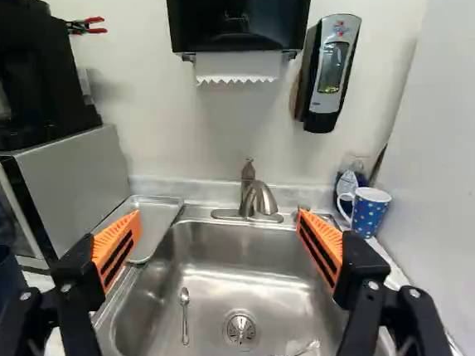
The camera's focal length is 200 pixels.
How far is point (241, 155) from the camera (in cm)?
74.8
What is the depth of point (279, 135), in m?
0.697
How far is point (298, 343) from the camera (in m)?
0.545
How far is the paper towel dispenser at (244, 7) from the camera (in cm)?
40.7
